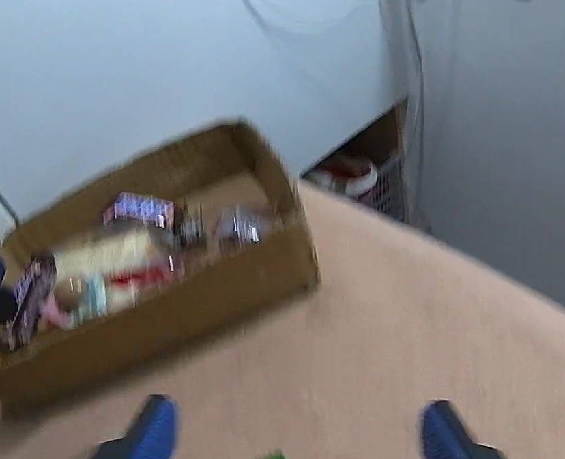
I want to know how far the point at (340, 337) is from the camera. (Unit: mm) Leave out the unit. 243
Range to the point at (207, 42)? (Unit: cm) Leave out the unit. 43.4
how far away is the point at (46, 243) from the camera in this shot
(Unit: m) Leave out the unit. 0.359
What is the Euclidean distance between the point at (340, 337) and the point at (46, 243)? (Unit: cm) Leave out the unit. 29.1
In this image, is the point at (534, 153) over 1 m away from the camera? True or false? False.
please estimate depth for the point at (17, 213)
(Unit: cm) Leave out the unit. 35.7
